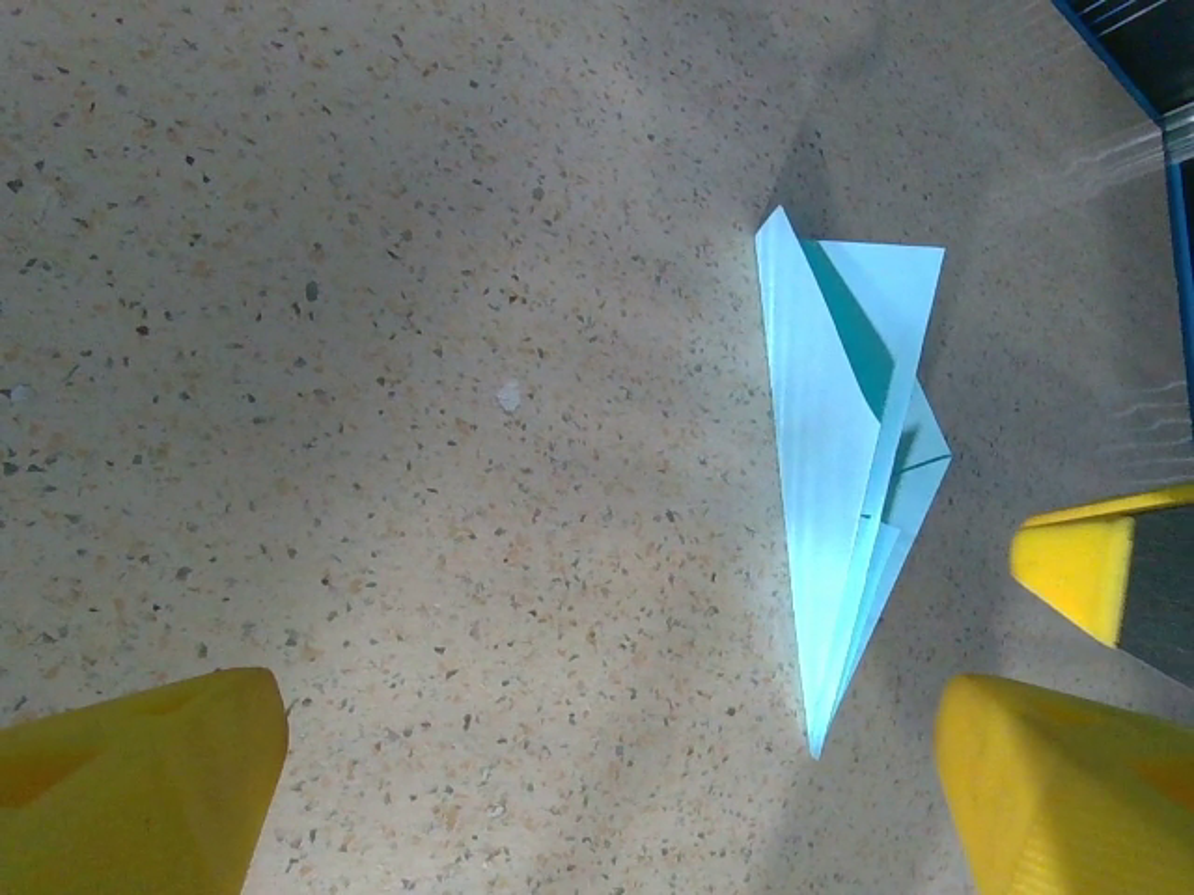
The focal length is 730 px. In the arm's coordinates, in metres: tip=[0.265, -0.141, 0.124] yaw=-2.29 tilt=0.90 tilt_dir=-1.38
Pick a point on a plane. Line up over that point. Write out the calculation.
Plane: pixel (840, 467)
Where the gripper would land: (330, 651)
Offset right in the image ~ 0.167 m
Offset up in the image ~ 0.060 m
Image right, in the arm's axes = (cos(yaw), sin(yaw)) = (cos(-2.29), sin(-2.29)) = (-0.659, -0.752)
Image up, in the arm's axes = (-sin(yaw), cos(yaw)) = (0.752, -0.659)
Move = offset right * image right + offset up * image up = 0.167 * (-0.659, -0.752) + 0.060 * (0.752, -0.659) = (-0.065, -0.165) m
New position = tip + move = (0.265, -0.141) + (-0.065, -0.165) = (0.200, -0.306) m
Distance to move = sqrt((-0.065)**2 + (-0.165)**2) = 0.177 m
Lined up to begin with (within 0.02 m)? 0.177 >= 0.02, so no
